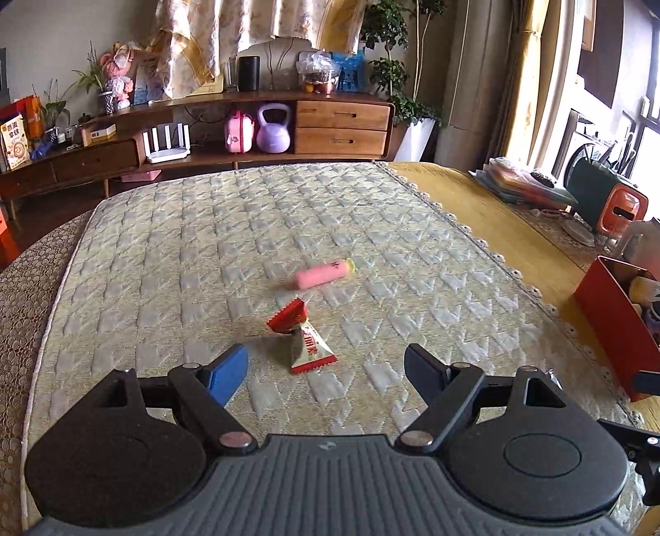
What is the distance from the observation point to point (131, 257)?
0.30 metres

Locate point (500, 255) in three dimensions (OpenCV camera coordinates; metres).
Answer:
(0.231, -0.026, 0.365)

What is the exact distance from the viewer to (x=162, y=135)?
140.8 centimetres

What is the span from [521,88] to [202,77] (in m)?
1.70

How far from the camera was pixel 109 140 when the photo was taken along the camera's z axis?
1.20m

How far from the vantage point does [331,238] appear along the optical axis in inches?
14.09

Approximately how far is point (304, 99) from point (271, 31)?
1.484ft

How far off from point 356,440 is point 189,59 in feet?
5.95

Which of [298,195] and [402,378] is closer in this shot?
[402,378]

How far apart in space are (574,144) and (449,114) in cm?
87.6

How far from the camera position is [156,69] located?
121.1cm

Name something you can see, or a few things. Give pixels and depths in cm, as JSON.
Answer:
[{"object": "pink cylinder", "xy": [322, 274], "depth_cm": 28.8}, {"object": "red-and-white candy wrapper", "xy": [303, 336], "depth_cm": 22.1}]

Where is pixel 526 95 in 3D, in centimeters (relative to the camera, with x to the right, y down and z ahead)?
(107.1, -95.9, 118.7)

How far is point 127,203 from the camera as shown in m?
0.37

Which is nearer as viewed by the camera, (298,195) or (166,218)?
(166,218)

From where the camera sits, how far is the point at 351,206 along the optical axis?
1.387 feet

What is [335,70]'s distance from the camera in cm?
140.9

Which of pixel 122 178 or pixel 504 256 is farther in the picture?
pixel 122 178
